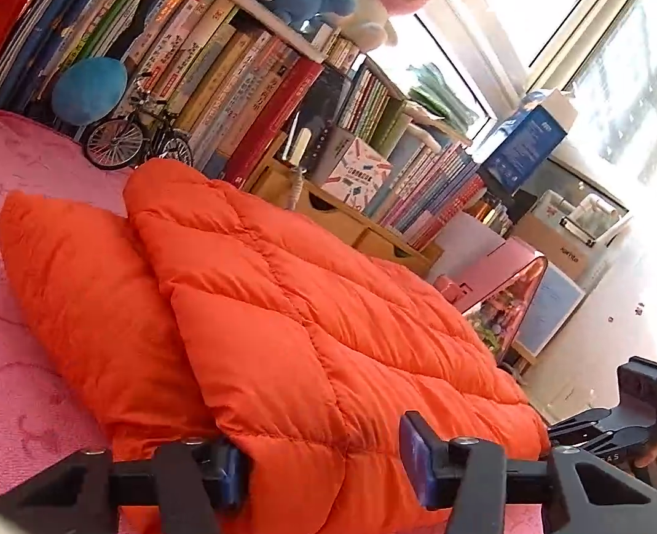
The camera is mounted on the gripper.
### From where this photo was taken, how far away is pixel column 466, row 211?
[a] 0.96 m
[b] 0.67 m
a

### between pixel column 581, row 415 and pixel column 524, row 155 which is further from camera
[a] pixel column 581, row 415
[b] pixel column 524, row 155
b

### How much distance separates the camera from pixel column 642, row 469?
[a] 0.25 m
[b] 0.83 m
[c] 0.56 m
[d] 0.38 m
d

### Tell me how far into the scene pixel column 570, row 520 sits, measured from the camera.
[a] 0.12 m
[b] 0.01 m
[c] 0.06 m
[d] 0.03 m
c

